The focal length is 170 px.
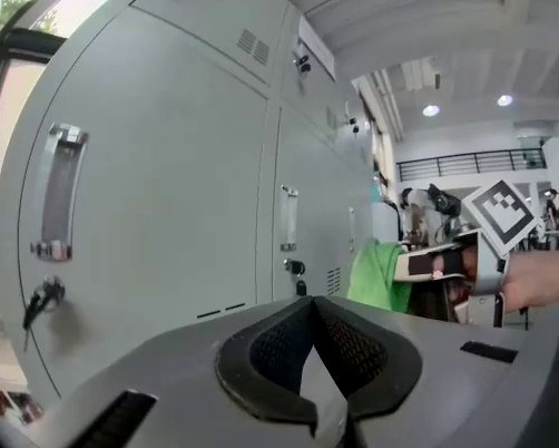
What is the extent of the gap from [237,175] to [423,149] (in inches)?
251.54

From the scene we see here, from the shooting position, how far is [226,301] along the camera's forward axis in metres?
0.204

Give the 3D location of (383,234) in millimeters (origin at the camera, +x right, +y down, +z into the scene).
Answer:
(478, 54, 685)

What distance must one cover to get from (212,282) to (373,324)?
178 millimetres

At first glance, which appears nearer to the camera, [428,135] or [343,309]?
[343,309]

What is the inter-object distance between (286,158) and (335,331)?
27.1cm

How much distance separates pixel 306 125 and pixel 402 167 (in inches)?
236.04

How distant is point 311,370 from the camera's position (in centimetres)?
32.2

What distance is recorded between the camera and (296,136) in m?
0.306

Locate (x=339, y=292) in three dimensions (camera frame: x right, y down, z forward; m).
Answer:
(0.158, 0.191, 0.425)

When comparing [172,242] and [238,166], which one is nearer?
[172,242]

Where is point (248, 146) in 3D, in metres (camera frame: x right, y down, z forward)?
(-0.046, -0.110, 0.229)

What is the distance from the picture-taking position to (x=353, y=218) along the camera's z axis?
20.16 inches

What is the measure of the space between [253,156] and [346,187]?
0.343m

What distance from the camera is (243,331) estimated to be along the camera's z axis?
0.069 meters

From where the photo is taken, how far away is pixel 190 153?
17.4 centimetres

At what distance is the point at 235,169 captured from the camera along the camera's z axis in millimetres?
216

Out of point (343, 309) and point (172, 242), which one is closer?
point (343, 309)

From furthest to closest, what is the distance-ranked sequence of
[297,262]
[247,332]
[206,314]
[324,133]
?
[324,133]
[297,262]
[206,314]
[247,332]

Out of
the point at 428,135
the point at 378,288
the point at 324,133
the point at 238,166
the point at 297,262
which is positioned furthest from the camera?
the point at 428,135

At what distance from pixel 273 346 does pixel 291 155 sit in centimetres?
29.0

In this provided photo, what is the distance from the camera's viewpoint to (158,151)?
5.87 inches

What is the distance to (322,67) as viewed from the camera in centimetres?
39.5
